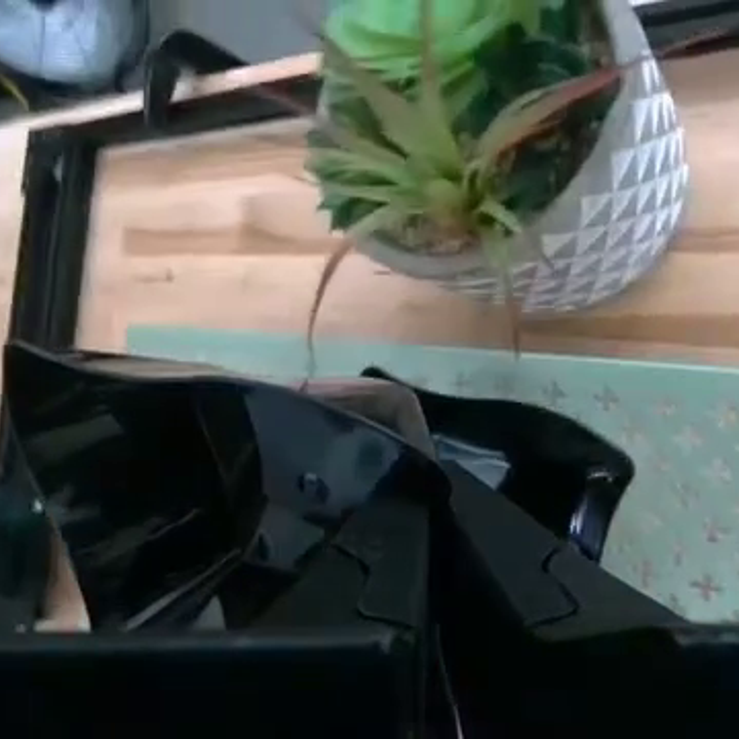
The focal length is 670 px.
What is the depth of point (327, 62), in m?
0.237
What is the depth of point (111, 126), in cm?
55.4
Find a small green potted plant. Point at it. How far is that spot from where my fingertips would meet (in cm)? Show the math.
Where the fingertips would meet: at (435, 483), depth ≈ 10.9 cm
Small green potted plant: at (495, 157), depth ≈ 20.6 cm
Forward = object depth − fingertip depth = 20.6 − 10.9 = 9.7 cm
Right of the fingertips ≈ 2.8 cm
Down from the fingertips ≈ -8.4 cm
Total distance = √(forward² + right² + down²) = √(9.7² + 2.8² + (-8.4)²) = 13.1 cm
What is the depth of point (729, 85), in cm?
30.8
